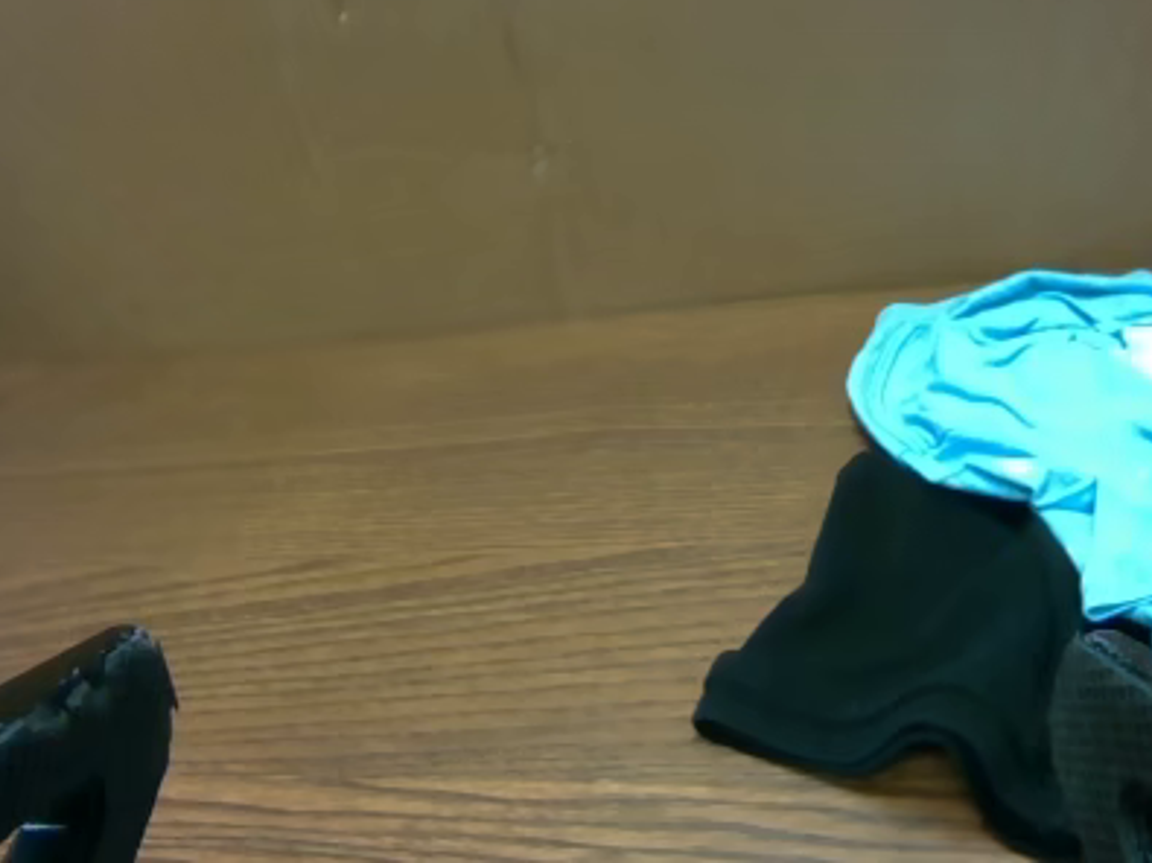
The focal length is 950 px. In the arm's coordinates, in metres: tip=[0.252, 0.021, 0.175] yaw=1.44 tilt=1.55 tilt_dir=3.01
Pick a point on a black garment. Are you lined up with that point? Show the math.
Black garment: pixel (899, 660)
Going straight down, the gripper lands: below the image
Error right in the image ≈ 0.075 m
Error up in the image ≈ 0.176 m
Image right, in the arm's axes = (cos(yaw), sin(yaw)) = (cos(1.44), sin(1.44)) = (0.130, 0.991)
Image up, in the arm's axes = (-sin(yaw), cos(yaw)) = (-0.991, 0.130)
Move = error right × image right + error up × image up = 0.075 × (0.130, 0.991) + 0.176 × (-0.991, 0.130) = (-0.165, 0.097) m
Goal = tip + move = (0.252, 0.021) + (-0.165, 0.097) = (0.087, 0.118) m
Length of the move = √((-0.165)² + 0.097²) = 0.191 m
Lined up (within 0.02 m)? 0.191 ≥ 0.02, so no
